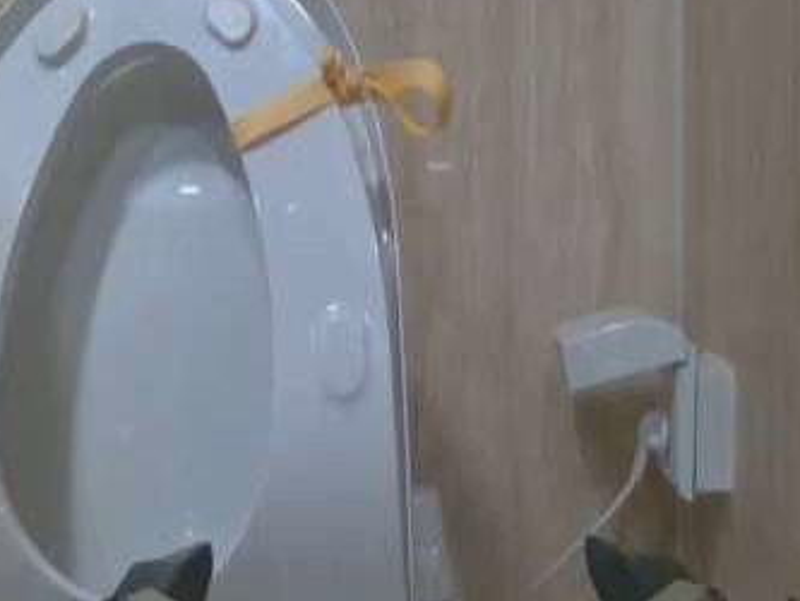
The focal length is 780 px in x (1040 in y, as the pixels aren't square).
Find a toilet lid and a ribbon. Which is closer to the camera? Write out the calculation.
Toilet lid: pixel (138, 337), depth: about 56.4 cm
Ribbon: pixel (390, 85), depth: about 48.1 cm
Comparison: 48.1 < 56.4
Closer: ribbon
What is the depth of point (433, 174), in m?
0.810
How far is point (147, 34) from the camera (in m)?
0.522
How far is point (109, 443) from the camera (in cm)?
56.1
